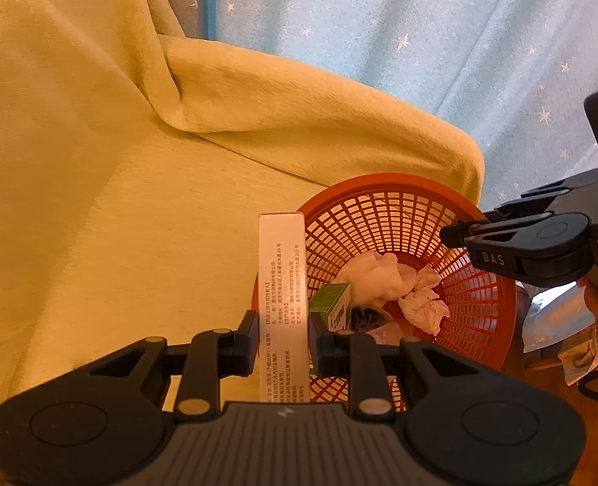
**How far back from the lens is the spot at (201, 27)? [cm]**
46.1 cm or so.

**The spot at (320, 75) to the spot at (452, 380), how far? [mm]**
Somewhere around 429 mm.

